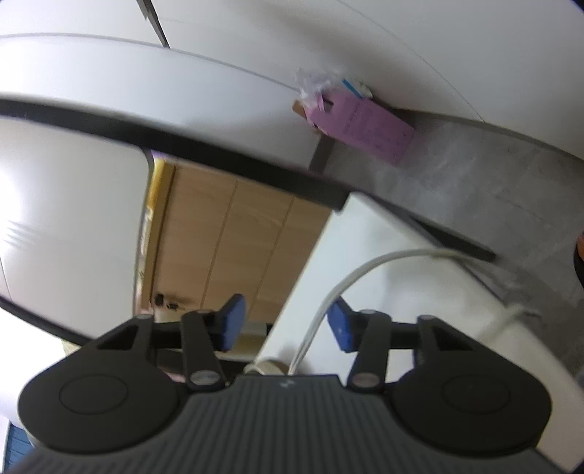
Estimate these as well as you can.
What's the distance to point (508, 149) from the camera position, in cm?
41.5 centimetres.

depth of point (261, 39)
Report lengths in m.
0.524 metres.

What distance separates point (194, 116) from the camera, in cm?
91.8 centimetres.

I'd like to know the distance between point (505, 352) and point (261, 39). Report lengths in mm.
697 millimetres.

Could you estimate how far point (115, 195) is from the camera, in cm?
22.8 centimetres.

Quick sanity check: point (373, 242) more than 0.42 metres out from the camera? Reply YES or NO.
NO.

